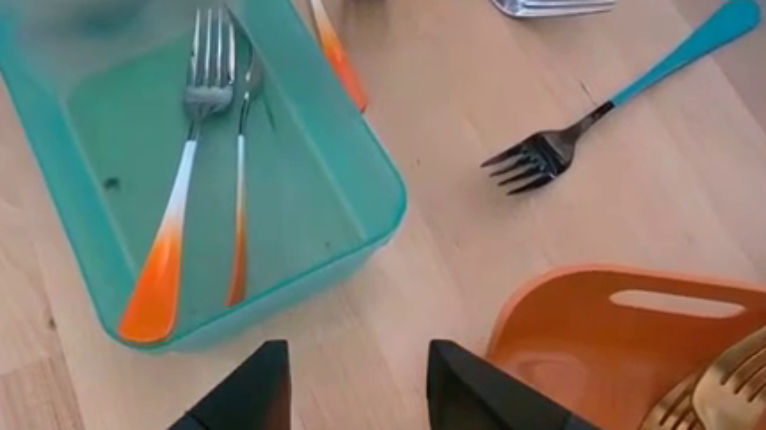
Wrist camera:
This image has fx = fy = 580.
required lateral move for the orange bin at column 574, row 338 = right
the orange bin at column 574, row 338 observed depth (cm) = 26
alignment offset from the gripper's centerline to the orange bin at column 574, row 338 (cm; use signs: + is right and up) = 11, -6
